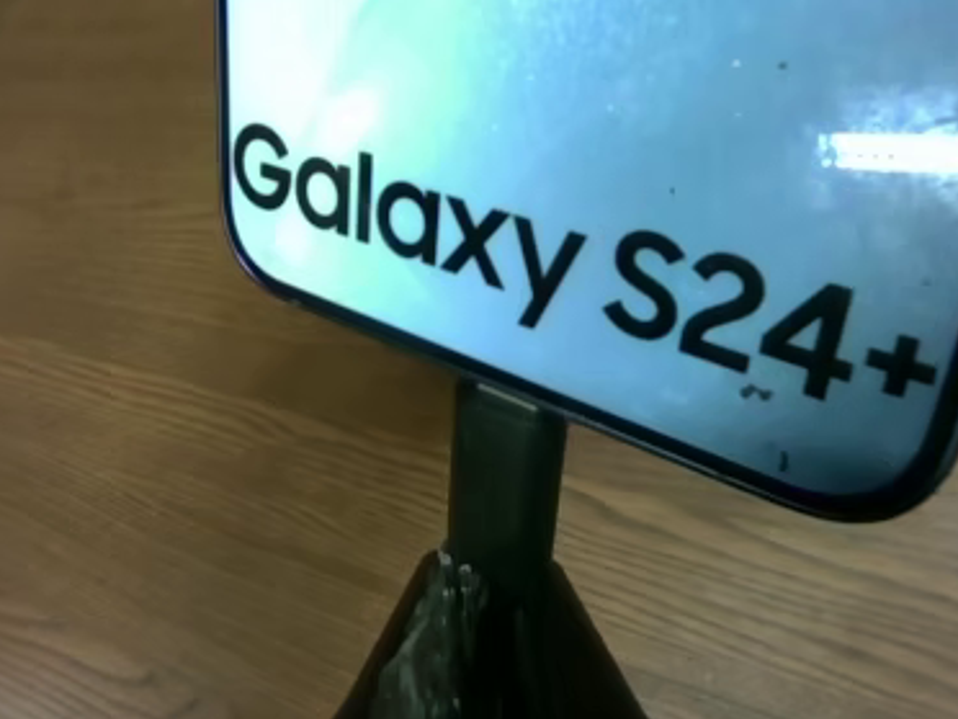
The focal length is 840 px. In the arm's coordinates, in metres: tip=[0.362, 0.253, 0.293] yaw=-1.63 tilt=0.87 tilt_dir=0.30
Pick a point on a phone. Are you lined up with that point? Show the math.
Phone: pixel (657, 78)
Where the gripper would land, going straight down: (795, 614)
Gap right in the image ≈ 0.029 m (measured parallel to the ground, though from here the point appears left of the landing spot)
Gap up in the image ≈ 0.037 m
Image right, in the arm's axes = (cos(yaw), sin(yaw)) = (cos(-1.63), sin(-1.63)) = (-0.059, -0.998)
Image up, in the arm's axes = (-sin(yaw), cos(yaw)) = (0.998, -0.059)
Move = gap right × image right + gap up × image up = 0.029 × (-0.059, -0.998) + 0.037 × (0.998, -0.059) = (0.035, -0.031) m
New position = tip + move = (0.362, 0.253) + (0.035, -0.031) = (0.397, 0.222) m
Distance to move = √(0.035² + (-0.031)²) = 0.047 m
Lined up (within 0.02 m)? 0.047 ≥ 0.02, so no
